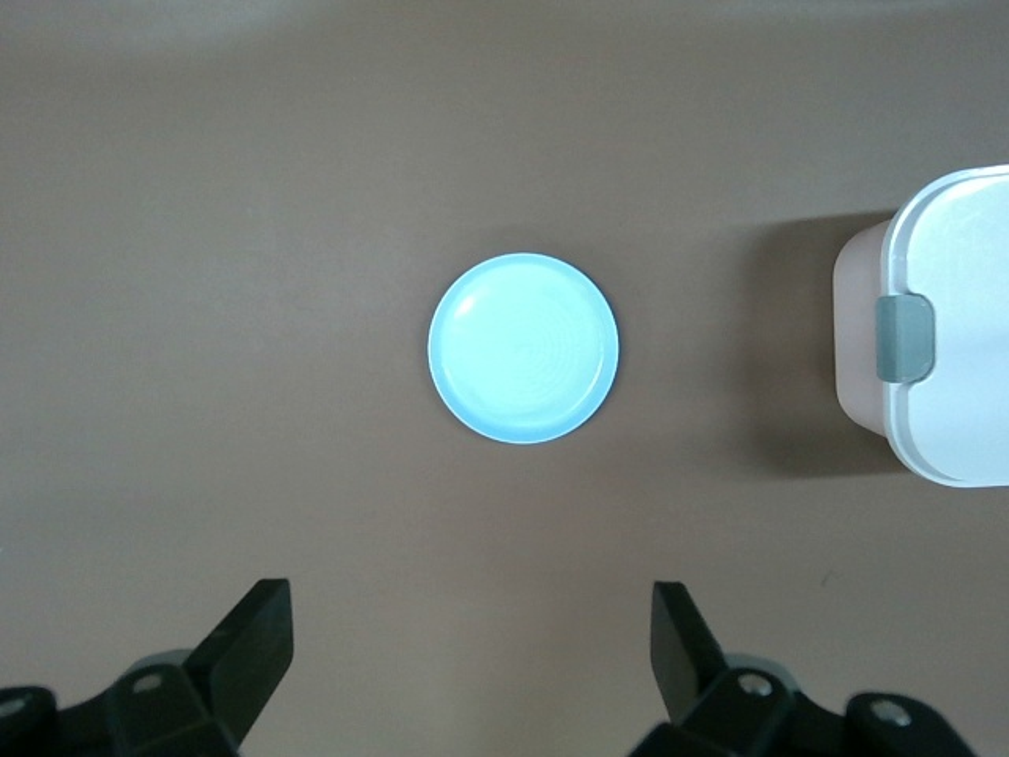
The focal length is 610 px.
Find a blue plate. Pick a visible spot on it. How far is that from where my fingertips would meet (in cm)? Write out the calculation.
Where the fingertips would meet: at (471, 616), depth ≈ 16.4 cm
Blue plate: at (525, 347), depth ≈ 60.6 cm
Ahead = object depth − fingertip depth = 60.6 − 16.4 = 44.2 cm
Right of the fingertips ≈ 2.6 cm
Down from the fingertips ≈ -9.9 cm
Straight-line distance = √(ahead² + right² + down²) = √(44.2² + 2.6² + (-9.9)²) = 45.4 cm
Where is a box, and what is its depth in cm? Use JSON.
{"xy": [946, 347], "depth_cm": 44.7}
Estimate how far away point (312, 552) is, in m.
0.645
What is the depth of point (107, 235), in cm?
61.4
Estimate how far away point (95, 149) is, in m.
0.605
